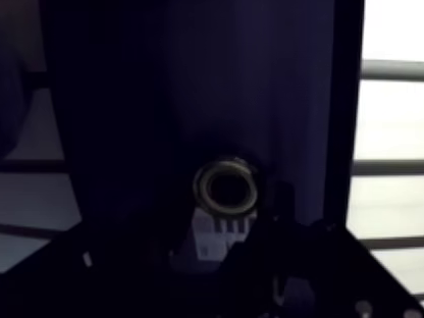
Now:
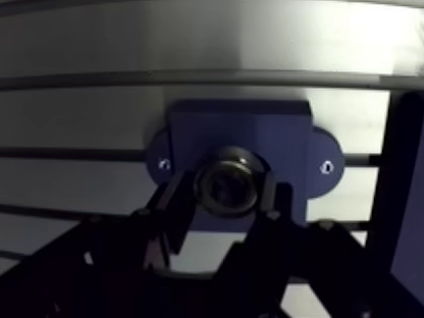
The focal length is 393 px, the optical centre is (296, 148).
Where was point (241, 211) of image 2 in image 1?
moved
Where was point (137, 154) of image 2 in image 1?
out of view
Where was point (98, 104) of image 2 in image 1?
out of view
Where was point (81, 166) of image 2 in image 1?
out of view
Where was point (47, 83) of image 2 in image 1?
out of view
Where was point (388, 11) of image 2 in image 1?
out of view
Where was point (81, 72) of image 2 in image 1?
out of view
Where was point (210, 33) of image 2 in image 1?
out of view
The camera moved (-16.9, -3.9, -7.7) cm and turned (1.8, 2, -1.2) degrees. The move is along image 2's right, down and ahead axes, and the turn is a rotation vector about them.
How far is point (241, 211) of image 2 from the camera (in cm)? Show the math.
Match in image 1: it moved, so can't triangulate
Estimated depth: about 18.0 cm
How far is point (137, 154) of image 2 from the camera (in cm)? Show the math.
Match in image 1: out of view, so can't triangulate
Estimated depth: about 23.5 cm
